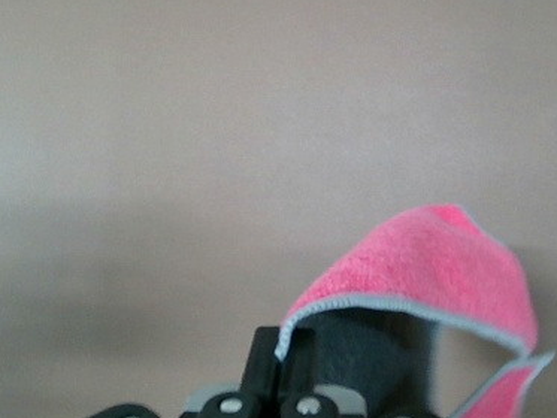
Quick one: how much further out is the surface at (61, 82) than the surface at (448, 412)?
17.1 centimeters
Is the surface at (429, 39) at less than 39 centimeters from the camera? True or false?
false
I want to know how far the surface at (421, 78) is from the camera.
51.8 centimeters
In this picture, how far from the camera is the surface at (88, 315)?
62.3 centimeters
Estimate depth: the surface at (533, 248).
47.7 centimeters
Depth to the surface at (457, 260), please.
18.8 centimeters
